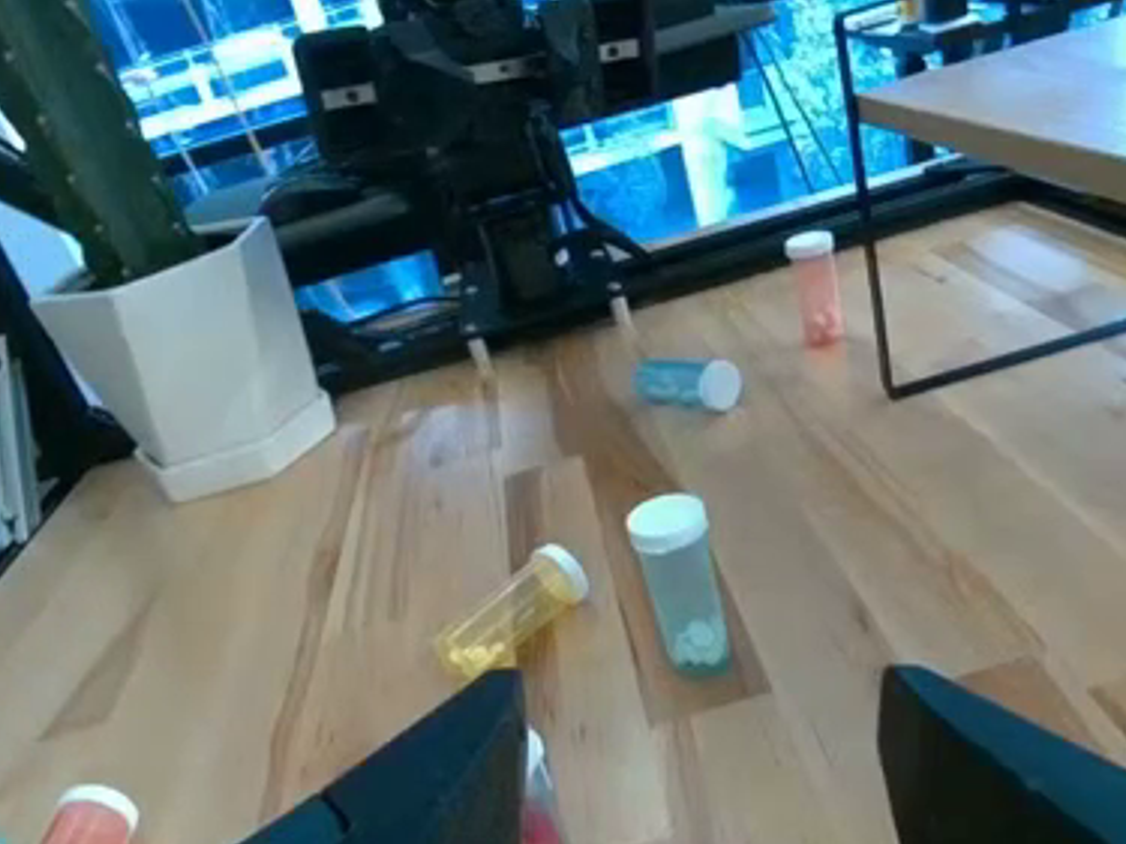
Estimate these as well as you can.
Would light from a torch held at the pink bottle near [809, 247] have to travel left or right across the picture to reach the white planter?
left
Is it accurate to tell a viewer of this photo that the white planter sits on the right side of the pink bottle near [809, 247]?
no
